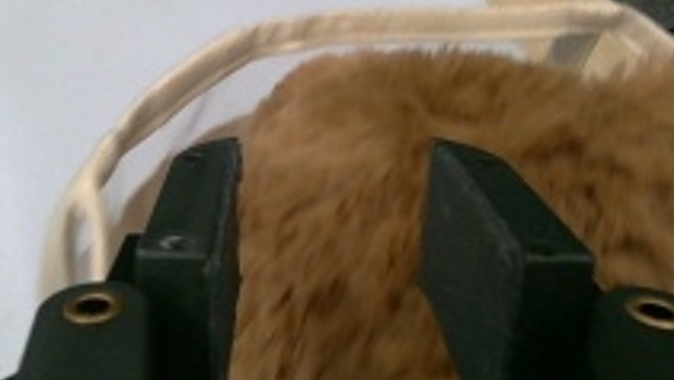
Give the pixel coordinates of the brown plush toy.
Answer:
[337,253]

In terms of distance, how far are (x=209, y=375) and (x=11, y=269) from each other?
312 mm

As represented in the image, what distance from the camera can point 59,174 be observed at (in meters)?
0.38

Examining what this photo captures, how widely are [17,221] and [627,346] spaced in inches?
13.94

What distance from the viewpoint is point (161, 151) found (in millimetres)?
386

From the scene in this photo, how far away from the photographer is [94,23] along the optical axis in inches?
17.03

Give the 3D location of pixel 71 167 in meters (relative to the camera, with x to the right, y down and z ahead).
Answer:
(-0.150, -0.012, 0.379)

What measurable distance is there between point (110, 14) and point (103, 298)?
40.8cm

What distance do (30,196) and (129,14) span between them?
5.56 inches

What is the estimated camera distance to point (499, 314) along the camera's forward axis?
79 millimetres

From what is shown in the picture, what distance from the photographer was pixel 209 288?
0.242 ft

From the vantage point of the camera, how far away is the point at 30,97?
402 mm

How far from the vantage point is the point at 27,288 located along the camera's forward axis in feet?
1.12

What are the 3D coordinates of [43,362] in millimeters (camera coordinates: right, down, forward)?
(-26, 15, 60)

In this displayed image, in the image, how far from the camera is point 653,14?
56.01 inches
